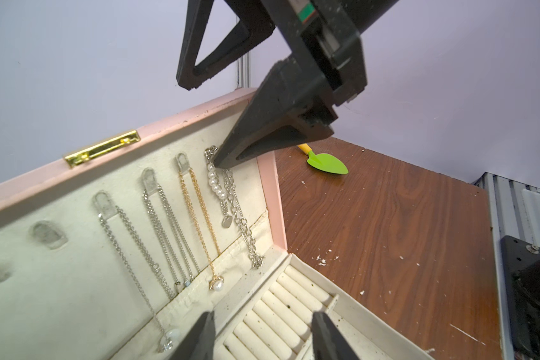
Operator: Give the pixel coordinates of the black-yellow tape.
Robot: black-yellow tape not visible
